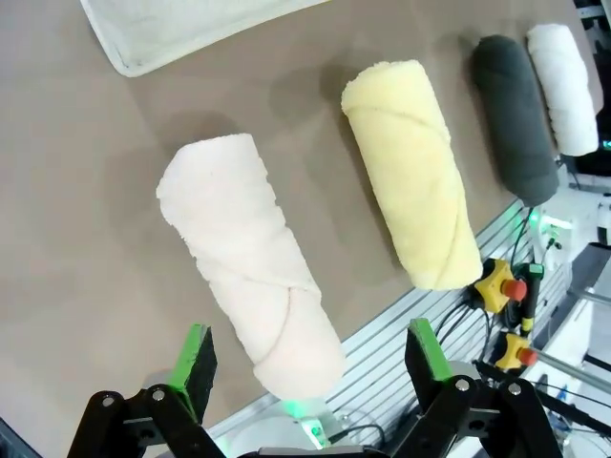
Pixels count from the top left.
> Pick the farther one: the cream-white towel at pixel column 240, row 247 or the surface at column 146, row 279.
The surface at column 146, row 279, it's more distant.
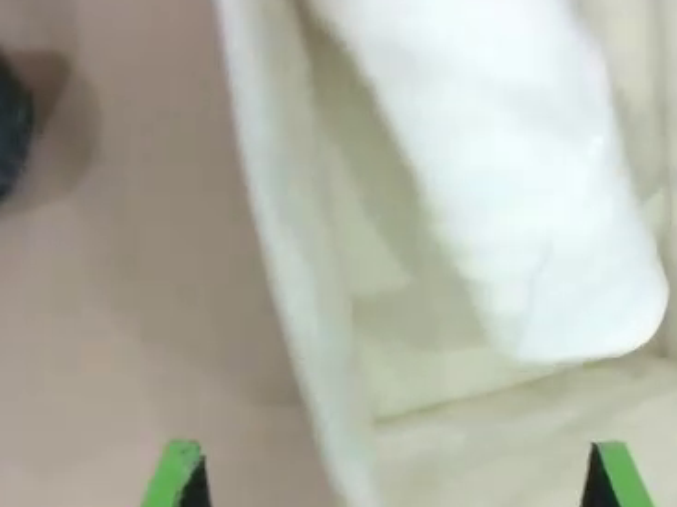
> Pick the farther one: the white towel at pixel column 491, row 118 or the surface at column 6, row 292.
The surface at column 6, row 292, it's more distant.
